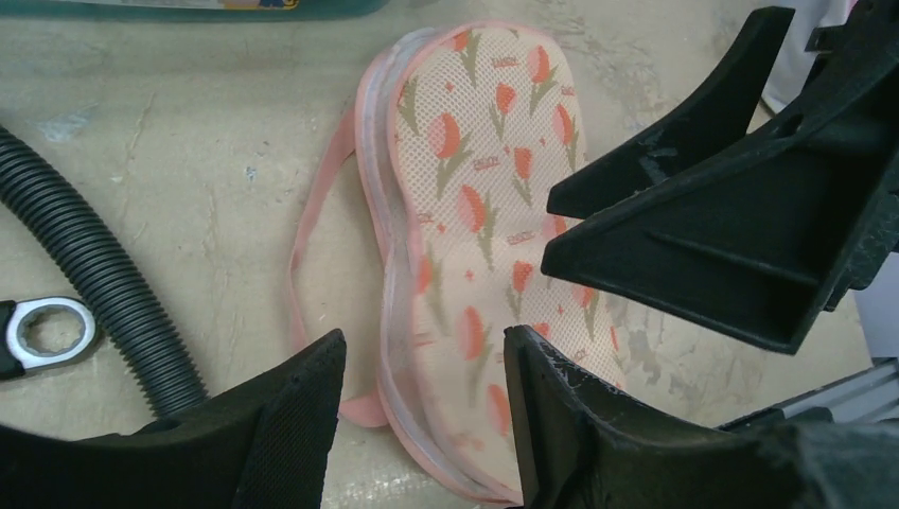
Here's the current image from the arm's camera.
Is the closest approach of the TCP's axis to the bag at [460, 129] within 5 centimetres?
Yes.
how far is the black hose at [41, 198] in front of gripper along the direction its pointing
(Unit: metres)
Roughly 0.073 metres.
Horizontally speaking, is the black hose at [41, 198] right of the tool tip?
No.
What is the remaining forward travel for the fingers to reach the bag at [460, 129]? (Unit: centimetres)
Roughly 17.0 centimetres.
